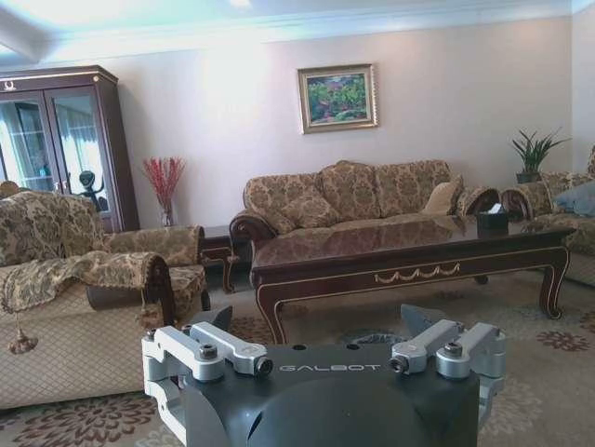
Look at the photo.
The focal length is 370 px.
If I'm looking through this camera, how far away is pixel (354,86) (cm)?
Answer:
About 375.5 cm
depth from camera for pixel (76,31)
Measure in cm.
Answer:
About 345.1 cm
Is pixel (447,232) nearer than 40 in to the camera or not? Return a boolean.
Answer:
False
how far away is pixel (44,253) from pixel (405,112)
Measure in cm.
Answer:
About 342.5 cm
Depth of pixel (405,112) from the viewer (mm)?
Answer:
About 3840 mm
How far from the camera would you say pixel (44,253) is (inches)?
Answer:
About 67.3 in
